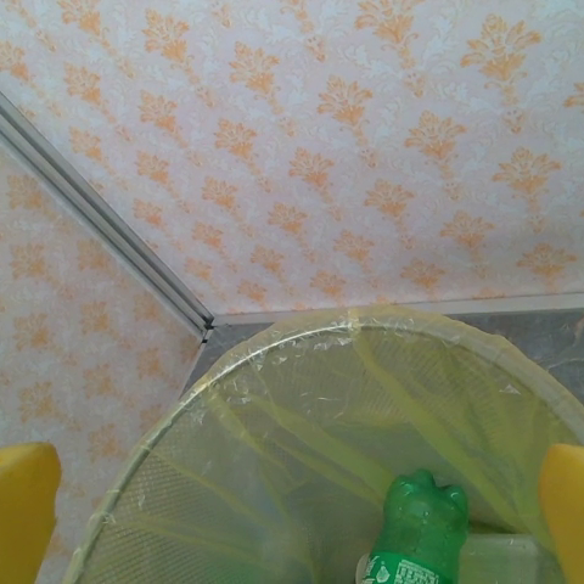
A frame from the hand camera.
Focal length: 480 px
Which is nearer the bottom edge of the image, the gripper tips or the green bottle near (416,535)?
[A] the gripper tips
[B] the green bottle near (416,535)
B

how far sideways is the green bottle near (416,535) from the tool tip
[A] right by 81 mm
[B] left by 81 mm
A

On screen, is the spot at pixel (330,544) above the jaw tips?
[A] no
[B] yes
A

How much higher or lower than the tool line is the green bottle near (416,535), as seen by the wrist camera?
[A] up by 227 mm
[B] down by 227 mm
B

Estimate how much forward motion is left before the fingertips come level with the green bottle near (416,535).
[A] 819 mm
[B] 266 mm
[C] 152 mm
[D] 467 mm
C

